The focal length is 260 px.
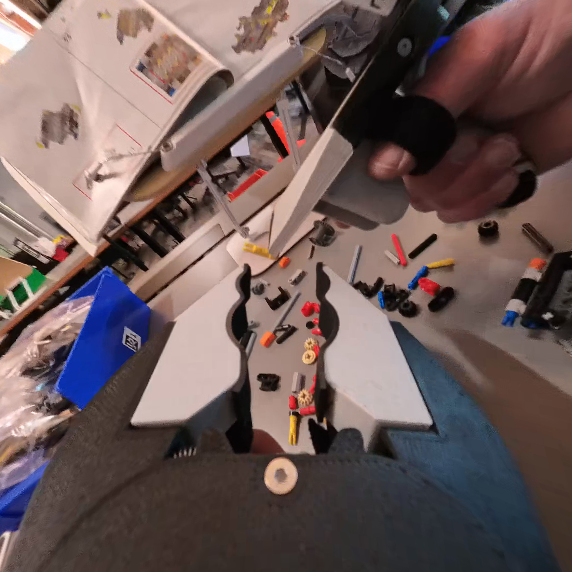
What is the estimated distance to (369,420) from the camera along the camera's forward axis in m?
0.062

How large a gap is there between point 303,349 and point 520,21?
0.225 m

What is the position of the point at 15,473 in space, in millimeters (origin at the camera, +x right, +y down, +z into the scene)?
(-281, 195, 264)

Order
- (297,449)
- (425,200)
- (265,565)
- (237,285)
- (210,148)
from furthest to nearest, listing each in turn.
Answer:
1. (210,148)
2. (297,449)
3. (425,200)
4. (237,285)
5. (265,565)

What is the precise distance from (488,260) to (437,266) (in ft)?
0.111

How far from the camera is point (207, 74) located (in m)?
0.271

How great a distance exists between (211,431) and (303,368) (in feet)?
0.583

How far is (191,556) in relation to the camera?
0.127ft

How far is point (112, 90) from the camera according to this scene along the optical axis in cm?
28.2

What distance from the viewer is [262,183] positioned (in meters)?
0.622

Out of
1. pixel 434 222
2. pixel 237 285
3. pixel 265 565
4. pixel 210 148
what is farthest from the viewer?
pixel 210 148

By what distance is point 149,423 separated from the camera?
61 mm

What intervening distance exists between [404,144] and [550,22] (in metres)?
0.067

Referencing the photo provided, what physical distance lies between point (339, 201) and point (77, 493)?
140 millimetres

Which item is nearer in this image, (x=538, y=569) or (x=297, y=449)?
(x=538, y=569)

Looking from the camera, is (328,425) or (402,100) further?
(328,425)

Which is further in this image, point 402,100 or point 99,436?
point 402,100

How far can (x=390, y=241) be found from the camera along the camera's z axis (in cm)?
27.3

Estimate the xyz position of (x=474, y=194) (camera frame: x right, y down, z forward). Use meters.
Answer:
(0.105, -0.051, 0.148)

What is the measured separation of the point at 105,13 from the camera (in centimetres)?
28.6

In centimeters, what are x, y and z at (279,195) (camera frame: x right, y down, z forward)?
(-1.1, -18.3, 53.6)

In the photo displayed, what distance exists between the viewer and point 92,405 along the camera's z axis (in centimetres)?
6.4

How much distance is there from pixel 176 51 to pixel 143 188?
0.465 feet
